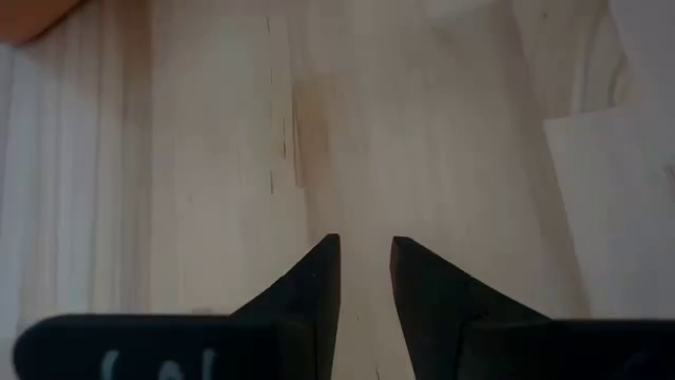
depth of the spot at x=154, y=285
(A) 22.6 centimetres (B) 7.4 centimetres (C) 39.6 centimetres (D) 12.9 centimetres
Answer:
A
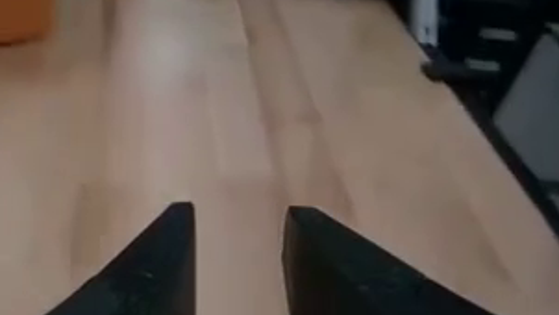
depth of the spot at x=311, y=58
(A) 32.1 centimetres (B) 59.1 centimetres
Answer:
B
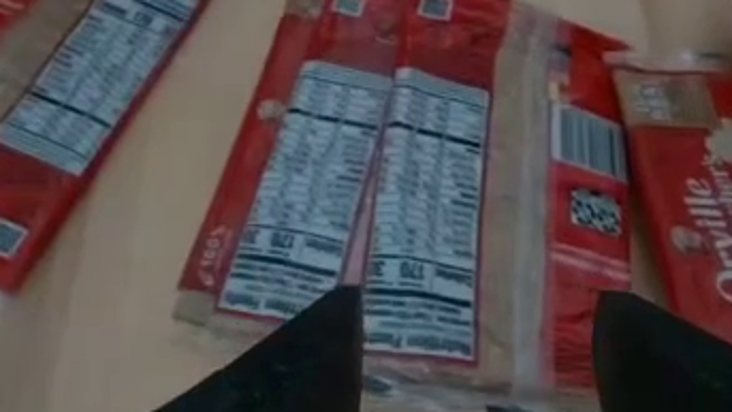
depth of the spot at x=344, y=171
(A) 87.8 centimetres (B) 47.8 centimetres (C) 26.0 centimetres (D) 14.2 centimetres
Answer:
C
